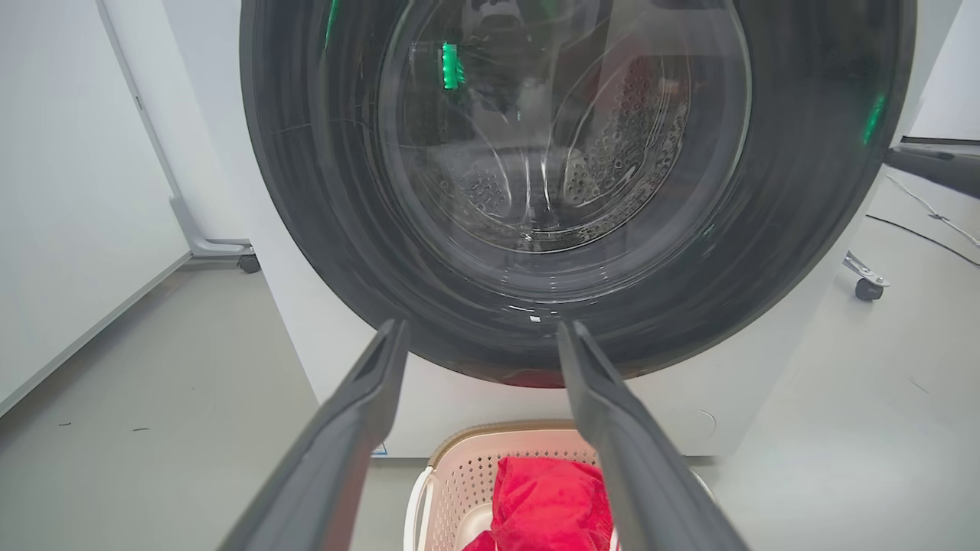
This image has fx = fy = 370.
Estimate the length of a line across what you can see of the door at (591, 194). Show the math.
True span ≈ 47.1 cm
Edge pixels: (269, 194), (866, 194)
Apparent span = 866 − 269 = 597 px
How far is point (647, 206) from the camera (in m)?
0.348
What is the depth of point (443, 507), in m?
0.429
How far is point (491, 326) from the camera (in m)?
0.372
